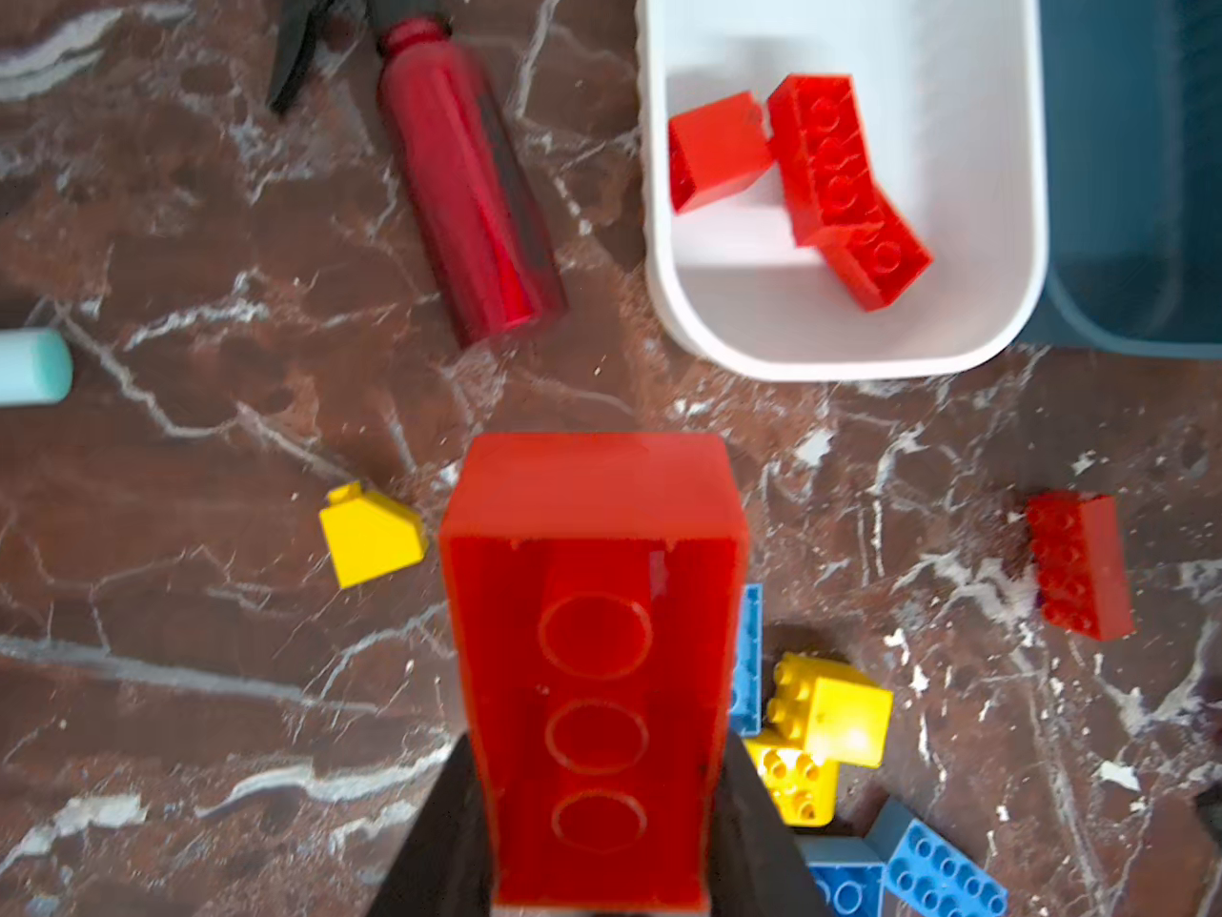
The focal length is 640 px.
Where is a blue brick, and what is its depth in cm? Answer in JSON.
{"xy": [943, 886], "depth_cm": 30.2}
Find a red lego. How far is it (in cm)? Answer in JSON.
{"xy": [594, 536], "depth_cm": 6.4}
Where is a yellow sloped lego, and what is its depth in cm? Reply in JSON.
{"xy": [371, 528], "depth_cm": 24.6}
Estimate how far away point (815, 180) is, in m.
0.270
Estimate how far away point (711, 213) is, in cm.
30.4
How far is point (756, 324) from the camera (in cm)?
30.6
